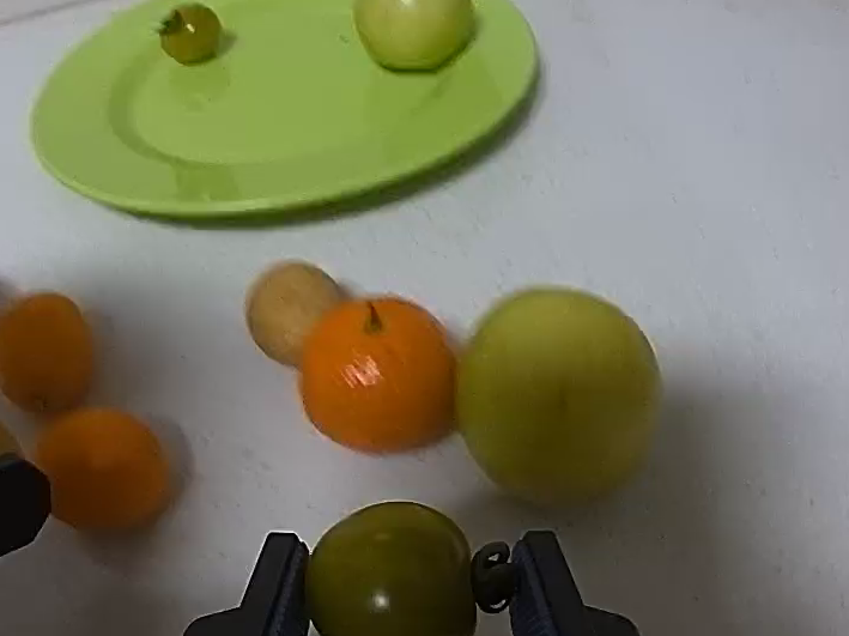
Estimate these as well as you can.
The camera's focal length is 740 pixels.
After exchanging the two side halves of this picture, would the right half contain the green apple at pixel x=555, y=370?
no
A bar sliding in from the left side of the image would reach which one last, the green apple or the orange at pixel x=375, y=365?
the green apple
